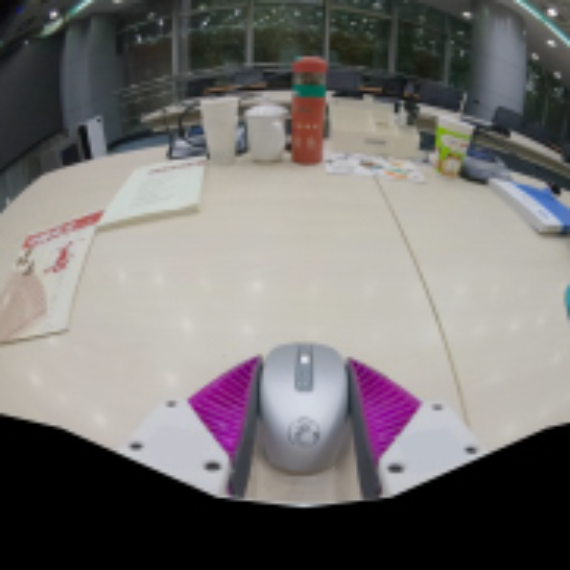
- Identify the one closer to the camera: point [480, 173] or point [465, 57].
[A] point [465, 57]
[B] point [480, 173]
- B
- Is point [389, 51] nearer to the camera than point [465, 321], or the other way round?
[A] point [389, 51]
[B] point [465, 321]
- B
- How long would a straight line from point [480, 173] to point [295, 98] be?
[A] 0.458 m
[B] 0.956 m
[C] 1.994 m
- A
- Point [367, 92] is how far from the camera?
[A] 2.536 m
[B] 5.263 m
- A
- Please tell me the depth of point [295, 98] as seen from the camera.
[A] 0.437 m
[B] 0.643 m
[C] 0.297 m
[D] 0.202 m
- A
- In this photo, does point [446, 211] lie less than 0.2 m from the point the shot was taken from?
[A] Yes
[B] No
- B
